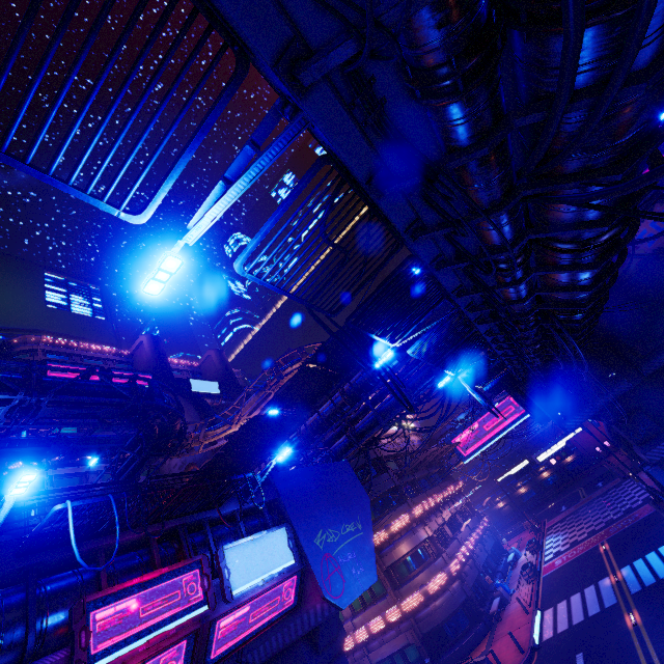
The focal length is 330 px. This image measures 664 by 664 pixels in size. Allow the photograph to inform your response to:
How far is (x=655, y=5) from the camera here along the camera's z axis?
243 cm

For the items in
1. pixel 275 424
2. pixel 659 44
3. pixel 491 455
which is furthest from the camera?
pixel 491 455

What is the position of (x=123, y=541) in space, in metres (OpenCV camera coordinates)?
(-6.23, 6.26, 9.95)

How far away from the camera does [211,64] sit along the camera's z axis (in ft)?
10.7

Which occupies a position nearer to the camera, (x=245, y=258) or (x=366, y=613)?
(x=245, y=258)

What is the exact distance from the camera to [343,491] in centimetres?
1912

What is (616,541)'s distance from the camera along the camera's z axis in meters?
25.2

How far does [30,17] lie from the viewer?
2527mm

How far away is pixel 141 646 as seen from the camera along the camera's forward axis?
831 cm

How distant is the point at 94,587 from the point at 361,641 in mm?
27028

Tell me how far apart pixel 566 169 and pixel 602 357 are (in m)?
28.0

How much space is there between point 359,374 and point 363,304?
57.1 feet

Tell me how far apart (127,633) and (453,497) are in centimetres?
3870

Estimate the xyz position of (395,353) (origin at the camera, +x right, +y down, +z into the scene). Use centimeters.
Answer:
(449, 150, 2334)

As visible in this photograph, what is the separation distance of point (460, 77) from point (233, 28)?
87.9 inches

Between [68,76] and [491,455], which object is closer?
[68,76]

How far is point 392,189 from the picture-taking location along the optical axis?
480cm

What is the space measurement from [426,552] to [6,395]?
30.6 m

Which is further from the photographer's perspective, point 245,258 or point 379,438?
point 379,438

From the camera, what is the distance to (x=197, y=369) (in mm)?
73812

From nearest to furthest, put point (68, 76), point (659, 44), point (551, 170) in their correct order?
point (68, 76) < point (659, 44) < point (551, 170)

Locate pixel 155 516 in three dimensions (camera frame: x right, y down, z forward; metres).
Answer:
(-5.52, 5.74, 10.35)

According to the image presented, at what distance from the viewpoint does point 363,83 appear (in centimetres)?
388
